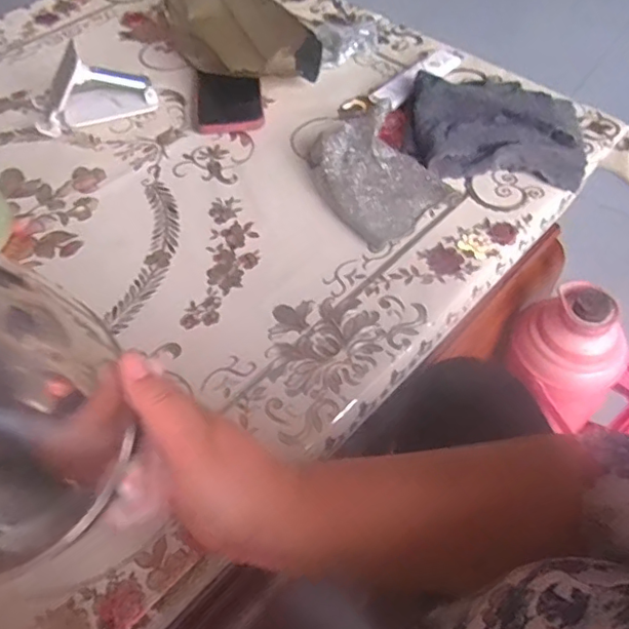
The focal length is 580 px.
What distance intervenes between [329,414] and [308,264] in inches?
6.41

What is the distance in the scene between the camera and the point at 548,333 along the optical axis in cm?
72.9

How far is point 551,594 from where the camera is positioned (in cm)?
24.9

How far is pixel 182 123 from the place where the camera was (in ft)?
2.30

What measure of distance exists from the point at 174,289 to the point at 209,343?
0.07 metres

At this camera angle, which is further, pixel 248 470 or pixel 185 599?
pixel 185 599

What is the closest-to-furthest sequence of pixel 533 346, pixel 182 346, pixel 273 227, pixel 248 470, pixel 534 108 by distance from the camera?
pixel 248 470 → pixel 182 346 → pixel 273 227 → pixel 534 108 → pixel 533 346

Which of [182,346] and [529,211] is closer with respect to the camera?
[182,346]

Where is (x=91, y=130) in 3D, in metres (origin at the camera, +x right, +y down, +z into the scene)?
(-0.260, -0.214, 0.693)

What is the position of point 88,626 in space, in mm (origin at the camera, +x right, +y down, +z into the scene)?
(-148, 205, 375)

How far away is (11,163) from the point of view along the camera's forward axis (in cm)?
66.3

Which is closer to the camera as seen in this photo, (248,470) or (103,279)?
(248,470)

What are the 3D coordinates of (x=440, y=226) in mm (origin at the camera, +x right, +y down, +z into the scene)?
(129, -90, 588)

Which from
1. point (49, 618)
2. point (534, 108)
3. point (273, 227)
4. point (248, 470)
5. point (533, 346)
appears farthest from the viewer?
point (533, 346)

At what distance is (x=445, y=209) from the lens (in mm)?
603

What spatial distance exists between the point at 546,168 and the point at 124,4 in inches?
25.97

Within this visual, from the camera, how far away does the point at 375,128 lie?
63.3cm

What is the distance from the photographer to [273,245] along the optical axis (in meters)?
0.58

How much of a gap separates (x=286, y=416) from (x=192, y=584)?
141 millimetres

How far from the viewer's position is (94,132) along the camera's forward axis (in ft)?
2.27

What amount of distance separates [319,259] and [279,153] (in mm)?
169

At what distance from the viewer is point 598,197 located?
1337mm

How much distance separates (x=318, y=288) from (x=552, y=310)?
34.7 centimetres
